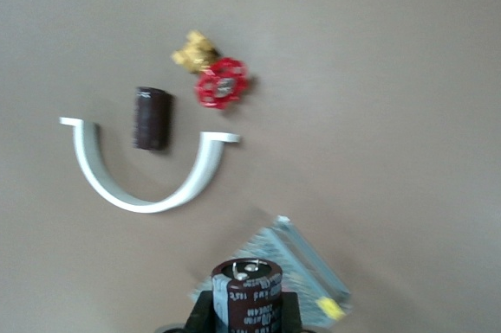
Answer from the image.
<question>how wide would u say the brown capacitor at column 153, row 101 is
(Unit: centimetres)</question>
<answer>3.5 cm</answer>
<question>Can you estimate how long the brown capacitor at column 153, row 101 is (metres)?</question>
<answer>0.060 m</answer>
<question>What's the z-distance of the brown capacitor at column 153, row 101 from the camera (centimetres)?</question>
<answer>33.0 cm</answer>
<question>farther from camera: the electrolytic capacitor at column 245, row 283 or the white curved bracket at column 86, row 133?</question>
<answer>the white curved bracket</answer>
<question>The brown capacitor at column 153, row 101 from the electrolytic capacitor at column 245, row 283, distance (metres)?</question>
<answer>0.259 m</answer>
